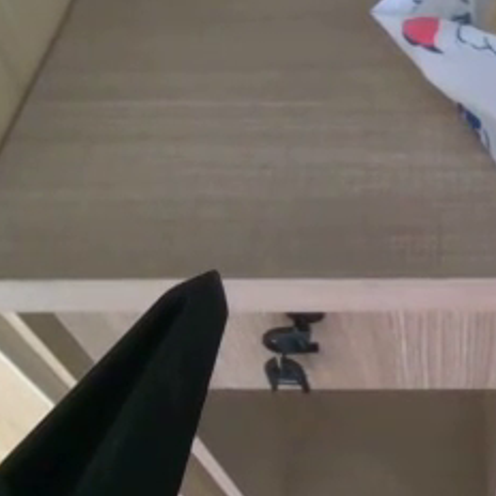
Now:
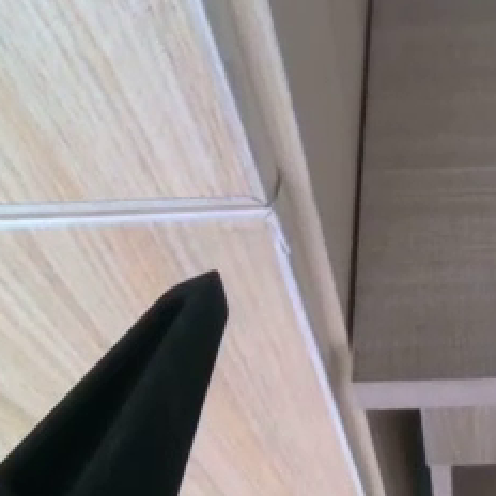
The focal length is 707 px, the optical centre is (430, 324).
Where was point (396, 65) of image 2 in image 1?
[95, 12]
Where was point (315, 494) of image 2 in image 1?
[19, 411]
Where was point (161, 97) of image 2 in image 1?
out of view
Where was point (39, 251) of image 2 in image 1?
out of view
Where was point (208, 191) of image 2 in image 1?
out of view
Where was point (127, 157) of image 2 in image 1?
out of view
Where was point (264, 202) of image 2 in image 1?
out of view
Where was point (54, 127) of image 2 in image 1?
out of view
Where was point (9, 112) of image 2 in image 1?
out of view
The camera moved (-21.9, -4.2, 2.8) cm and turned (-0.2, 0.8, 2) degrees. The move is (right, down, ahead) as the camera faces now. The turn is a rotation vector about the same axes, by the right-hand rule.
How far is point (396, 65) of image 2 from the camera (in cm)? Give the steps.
Same point in image 1: (95, 12)
Lens distortion: small
Without the rotation = (95, 12) rotated by (0.2, -0.8, -2) degrees = (71, 19)
Shift in x = 71 - 396 = -325 px
Pixels from centre = 71 - 430 = -359 px
Depth = (focal length * move right - pixels from centre * move ahead) / shift = (707 * (-21.9) - (-359) * 2.8) / (-325) = (-15483.3 - (-1005.2)) / (-325) = -14478.1 / (-325) = 44.5 cm
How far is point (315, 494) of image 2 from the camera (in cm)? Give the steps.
Same point in image 1: (19, 411)
Lens distortion: small
Without the rotation = (19, 411) rotated by (0.2, -0.8, -2) degrees = (9, 424)
Shift in x = 9 - 315 = -306 px
Pixels from centre = 9 - 430 = -421 px
Depth = (focal length * move right - pixels from centre * move ahead) / shift = (707 * (-21.9) - (-421) * 2.8) / (-306) = (-15483.3 - (-1178.8)) / (-306) = -14304.5 / (-306) = 46.7 cm
